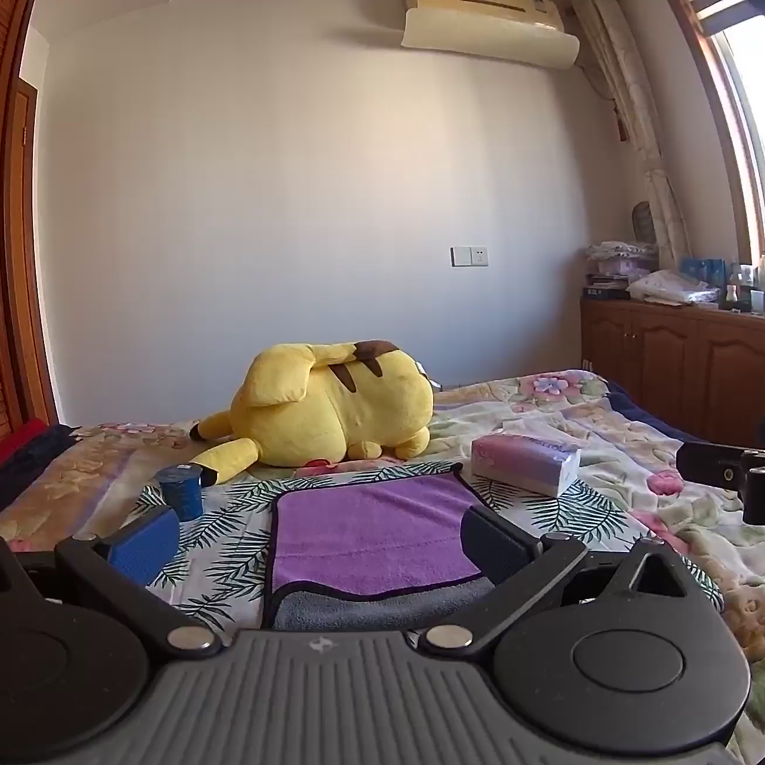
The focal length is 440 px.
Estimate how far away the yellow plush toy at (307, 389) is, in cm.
79.0
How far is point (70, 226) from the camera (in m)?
1.547
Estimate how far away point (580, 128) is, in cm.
152.0
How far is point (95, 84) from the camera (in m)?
1.371
